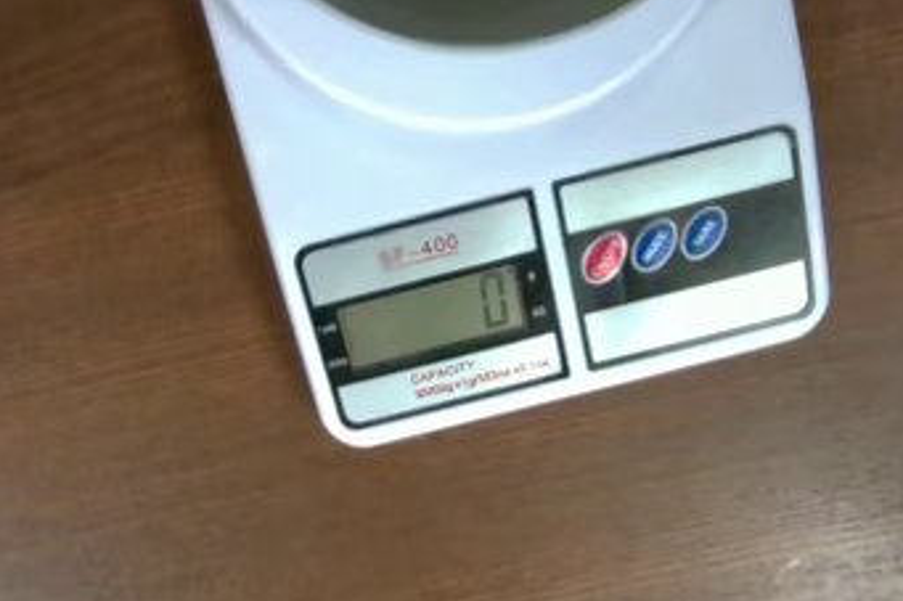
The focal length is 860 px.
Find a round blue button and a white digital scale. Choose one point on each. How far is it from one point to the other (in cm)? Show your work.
Round blue button: at (708, 226), depth ≈ 24.2 cm
White digital scale: at (517, 223), depth ≈ 23.9 cm
Difference across the image ≈ 5.4 cm
Depth difference = 24.2 - 23.9 = 0.3 cm
Straight-line distance = √(difference across the image² + depth difference²) = √(5.4² + 0.3²) = 5.4 cm
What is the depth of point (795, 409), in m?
0.271
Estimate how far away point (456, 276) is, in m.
0.243
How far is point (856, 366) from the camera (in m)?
0.269
